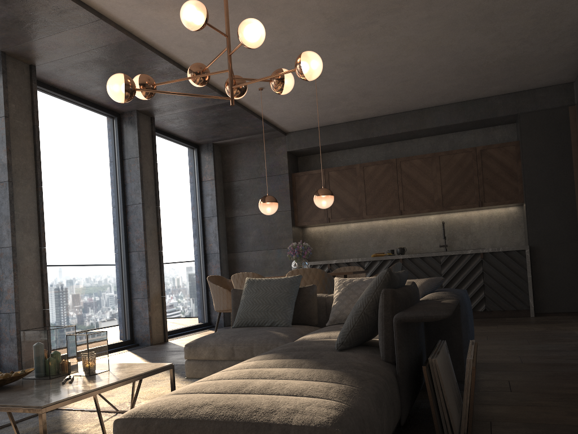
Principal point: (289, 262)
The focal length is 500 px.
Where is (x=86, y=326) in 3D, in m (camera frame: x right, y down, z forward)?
(-2.32, 0.73, 5.71)

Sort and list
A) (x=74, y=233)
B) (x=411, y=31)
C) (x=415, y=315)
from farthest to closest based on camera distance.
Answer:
(x=74, y=233) → (x=411, y=31) → (x=415, y=315)

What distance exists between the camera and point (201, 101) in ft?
20.4

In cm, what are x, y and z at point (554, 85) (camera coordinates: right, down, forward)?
(353, -235, 662)

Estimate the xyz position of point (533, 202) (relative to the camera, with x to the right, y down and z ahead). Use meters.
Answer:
(3.28, -0.82, 6.70)

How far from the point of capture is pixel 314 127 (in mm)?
7850

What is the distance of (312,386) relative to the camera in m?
1.82

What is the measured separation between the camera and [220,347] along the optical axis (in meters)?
3.55

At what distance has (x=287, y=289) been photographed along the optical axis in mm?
4045

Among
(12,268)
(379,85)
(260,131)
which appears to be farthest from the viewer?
(260,131)

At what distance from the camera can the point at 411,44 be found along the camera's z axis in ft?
16.8

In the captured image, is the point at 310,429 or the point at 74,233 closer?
the point at 310,429

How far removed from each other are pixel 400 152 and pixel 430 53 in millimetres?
2532

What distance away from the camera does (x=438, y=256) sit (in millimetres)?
7096

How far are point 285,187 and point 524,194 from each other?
3507 mm

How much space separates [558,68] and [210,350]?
5455 millimetres

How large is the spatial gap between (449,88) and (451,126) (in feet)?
2.63

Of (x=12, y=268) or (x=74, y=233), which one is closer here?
(x=12, y=268)

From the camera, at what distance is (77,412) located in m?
3.09

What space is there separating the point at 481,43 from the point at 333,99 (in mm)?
2001

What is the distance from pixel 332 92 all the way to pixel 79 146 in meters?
3.14

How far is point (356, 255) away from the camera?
811cm

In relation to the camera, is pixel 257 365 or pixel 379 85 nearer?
pixel 257 365
